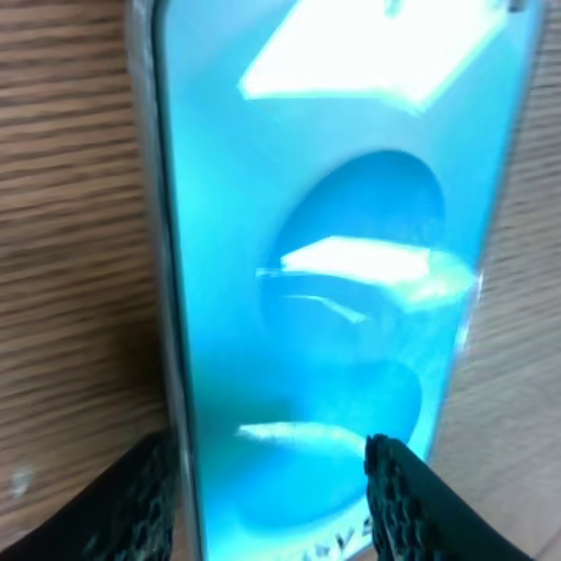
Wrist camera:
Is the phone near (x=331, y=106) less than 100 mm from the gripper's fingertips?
Yes.
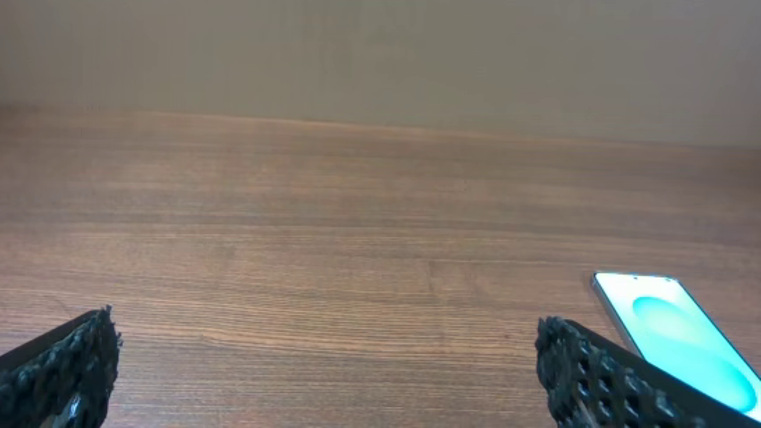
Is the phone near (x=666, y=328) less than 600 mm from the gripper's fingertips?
Yes.
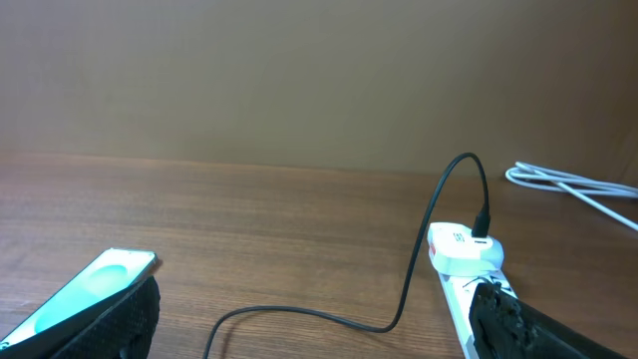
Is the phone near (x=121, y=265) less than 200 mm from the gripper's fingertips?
No.
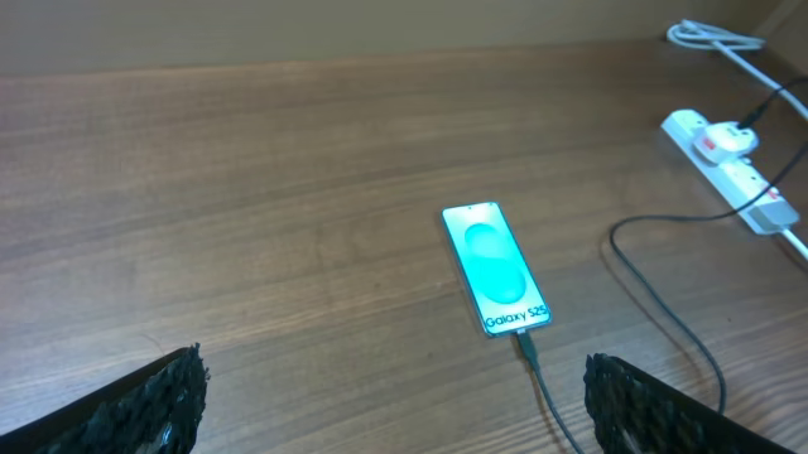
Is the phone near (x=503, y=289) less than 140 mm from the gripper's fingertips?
No.
